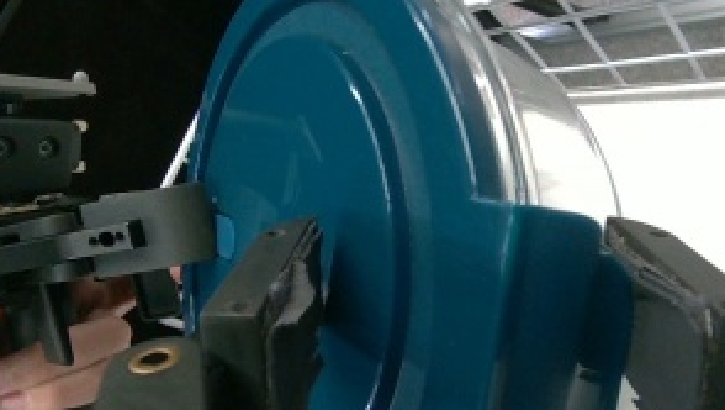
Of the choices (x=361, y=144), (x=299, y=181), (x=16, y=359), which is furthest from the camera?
(x=16, y=359)

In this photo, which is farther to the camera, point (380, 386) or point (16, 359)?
point (16, 359)

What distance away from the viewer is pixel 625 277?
7.7 centimetres

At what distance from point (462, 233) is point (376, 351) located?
2.6cm

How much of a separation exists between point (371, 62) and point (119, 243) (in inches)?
4.22

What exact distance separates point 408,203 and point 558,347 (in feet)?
0.097

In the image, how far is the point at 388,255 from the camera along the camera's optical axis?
81 mm

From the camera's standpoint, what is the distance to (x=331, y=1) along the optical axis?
0.347 ft

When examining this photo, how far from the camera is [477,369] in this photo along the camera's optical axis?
65mm

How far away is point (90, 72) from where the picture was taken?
3.488ft

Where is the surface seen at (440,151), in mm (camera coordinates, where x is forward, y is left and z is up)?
(74, -11, 7)

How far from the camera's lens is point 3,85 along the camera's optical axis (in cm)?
21.9

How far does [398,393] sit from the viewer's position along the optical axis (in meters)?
0.080

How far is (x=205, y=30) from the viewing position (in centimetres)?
117.9

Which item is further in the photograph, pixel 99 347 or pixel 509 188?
pixel 99 347

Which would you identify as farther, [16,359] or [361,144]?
[16,359]

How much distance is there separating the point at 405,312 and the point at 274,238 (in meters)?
0.026

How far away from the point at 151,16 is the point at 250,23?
1082 mm

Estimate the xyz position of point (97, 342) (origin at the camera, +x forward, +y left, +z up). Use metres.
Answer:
(0.227, 0.107, -0.056)

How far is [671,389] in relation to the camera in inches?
2.65

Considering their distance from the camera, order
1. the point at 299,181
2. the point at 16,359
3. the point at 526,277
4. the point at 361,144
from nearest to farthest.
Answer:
the point at 526,277
the point at 361,144
the point at 299,181
the point at 16,359

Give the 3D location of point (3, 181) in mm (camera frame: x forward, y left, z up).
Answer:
(216, 135, 9)
